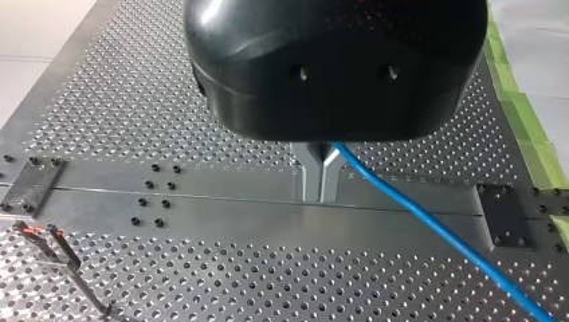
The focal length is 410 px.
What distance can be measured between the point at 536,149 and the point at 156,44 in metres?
0.675

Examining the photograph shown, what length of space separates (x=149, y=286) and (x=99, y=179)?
187 millimetres

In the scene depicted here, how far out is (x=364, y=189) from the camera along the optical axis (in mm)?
559

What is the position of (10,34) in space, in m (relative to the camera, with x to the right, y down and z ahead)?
(-1.214, -0.607, 1.769)

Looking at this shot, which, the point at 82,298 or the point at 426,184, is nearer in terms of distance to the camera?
the point at 82,298

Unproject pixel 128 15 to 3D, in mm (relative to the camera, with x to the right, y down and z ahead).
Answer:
(-331, -326, 843)

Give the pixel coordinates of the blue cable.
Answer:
[436, 228]

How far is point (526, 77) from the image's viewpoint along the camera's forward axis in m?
0.731

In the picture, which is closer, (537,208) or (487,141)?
(537,208)

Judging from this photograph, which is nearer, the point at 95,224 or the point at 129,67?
the point at 95,224

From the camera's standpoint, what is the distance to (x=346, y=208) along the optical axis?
1.770 ft

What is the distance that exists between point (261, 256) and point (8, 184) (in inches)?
14.27

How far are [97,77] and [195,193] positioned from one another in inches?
12.77

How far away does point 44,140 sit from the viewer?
60.9 cm

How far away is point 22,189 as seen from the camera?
543 mm

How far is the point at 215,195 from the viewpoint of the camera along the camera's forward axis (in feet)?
1.802

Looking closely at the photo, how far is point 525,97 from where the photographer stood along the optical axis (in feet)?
2.277

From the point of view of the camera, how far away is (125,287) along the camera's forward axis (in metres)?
0.461
